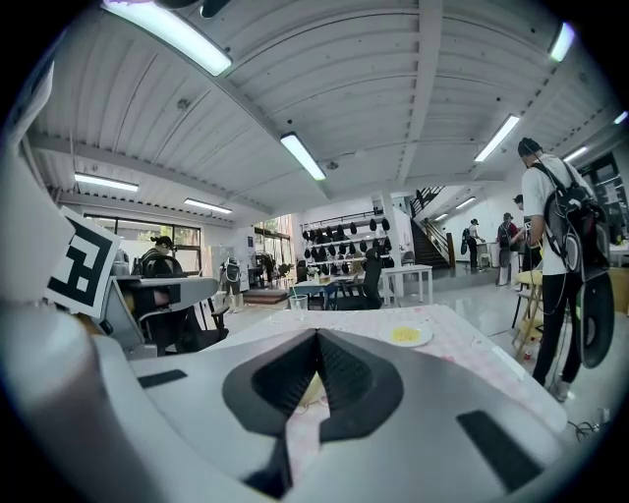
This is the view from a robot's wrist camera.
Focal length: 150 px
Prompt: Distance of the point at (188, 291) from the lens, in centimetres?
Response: Roughly 12.1 cm

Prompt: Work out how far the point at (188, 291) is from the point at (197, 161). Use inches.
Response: Roughly 120.6 in

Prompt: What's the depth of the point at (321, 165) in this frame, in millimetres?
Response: Roughly 2625 mm

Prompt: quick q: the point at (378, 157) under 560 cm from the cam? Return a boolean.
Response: True

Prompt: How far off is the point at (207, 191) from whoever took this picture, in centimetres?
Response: Roughly 260.4 cm

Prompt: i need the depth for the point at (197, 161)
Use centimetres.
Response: Roughly 186.8 cm

